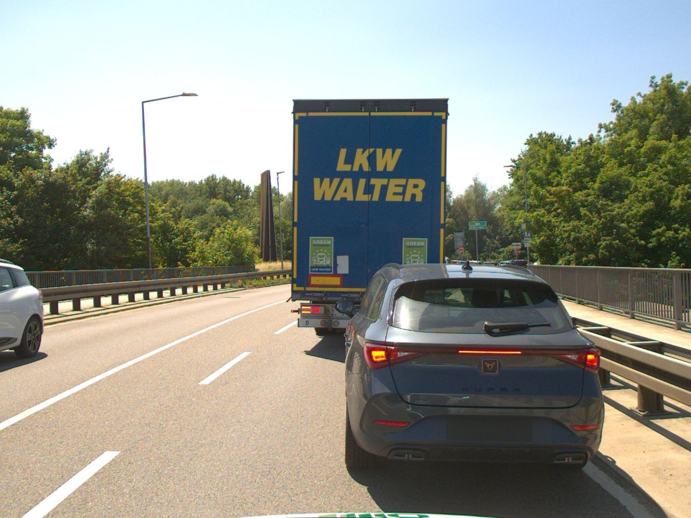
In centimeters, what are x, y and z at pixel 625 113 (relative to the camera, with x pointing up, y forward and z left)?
(1274, 6422, -2565)

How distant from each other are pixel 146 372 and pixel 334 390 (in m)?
2.73

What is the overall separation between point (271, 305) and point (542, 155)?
1902 inches

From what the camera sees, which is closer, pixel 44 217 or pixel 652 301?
pixel 652 301

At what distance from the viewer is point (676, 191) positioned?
4536 centimetres

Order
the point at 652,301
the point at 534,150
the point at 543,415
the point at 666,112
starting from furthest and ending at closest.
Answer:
1. the point at 666,112
2. the point at 534,150
3. the point at 652,301
4. the point at 543,415

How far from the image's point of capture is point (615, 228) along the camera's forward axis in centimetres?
4220

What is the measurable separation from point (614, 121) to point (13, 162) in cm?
5456

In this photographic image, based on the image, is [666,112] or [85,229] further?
[666,112]

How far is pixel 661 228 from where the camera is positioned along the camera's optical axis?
42.2m

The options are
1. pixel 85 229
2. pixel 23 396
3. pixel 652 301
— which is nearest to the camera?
pixel 23 396

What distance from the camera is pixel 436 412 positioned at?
13.5ft

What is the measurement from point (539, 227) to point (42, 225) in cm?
3258

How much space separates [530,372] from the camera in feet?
13.8

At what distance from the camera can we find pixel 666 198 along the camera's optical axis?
4491 centimetres

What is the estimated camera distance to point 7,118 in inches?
1322

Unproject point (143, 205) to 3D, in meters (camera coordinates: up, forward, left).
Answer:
(2.59, 35.21, 10.24)

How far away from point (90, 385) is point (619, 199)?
45.2 metres

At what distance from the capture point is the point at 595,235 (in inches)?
1703

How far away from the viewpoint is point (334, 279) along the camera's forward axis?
38.1 feet

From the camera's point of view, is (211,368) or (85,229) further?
(85,229)

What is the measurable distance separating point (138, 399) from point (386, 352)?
13.4 ft

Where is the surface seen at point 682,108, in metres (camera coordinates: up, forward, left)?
(12.64, 61.97, -29.81)
